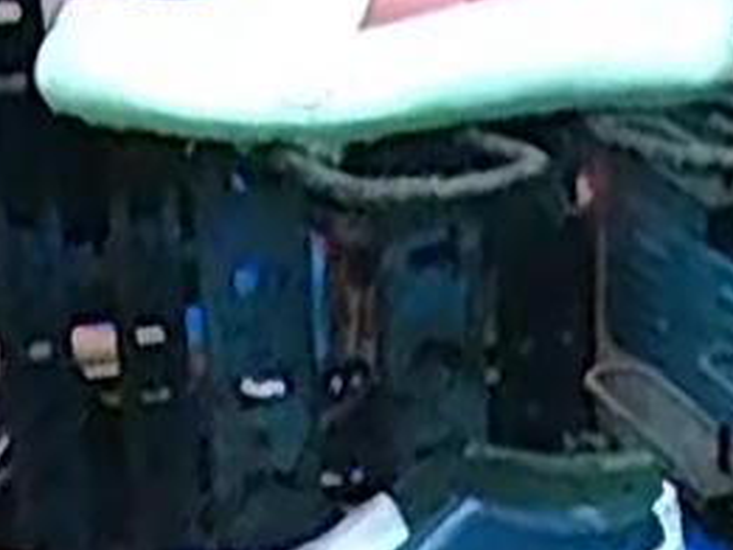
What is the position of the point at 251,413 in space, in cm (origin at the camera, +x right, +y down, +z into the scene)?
(-5.9, 7.1, 104.3)

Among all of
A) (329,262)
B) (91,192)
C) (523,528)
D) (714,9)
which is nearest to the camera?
(714,9)

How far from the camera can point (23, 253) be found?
62.69 inches

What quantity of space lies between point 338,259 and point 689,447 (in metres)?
0.957

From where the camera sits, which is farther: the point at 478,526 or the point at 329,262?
the point at 329,262

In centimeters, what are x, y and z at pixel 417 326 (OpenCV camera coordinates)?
(2.5, 2.6, 101.6)

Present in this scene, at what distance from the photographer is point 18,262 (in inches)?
62.75

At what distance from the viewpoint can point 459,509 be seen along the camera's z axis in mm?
850

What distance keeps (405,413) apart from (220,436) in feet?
0.347

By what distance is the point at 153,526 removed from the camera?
1631 millimetres

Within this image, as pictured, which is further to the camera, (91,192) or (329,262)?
(91,192)

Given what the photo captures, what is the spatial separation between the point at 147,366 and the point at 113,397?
1.60 inches

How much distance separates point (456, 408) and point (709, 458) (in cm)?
89.6

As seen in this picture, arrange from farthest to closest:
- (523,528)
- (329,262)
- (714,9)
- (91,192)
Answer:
(91,192)
(329,262)
(523,528)
(714,9)

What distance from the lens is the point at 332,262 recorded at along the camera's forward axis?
100.4cm

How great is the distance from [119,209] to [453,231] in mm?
620

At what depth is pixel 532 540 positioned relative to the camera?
0.851m

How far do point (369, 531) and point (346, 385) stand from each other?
0.413 feet

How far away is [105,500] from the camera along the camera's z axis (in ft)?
5.324

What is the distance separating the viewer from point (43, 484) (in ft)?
5.368

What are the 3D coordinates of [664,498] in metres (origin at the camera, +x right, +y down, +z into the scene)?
(0.133, 0.100, 0.907)

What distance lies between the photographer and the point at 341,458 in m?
1.028

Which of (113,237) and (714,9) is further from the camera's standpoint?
(113,237)
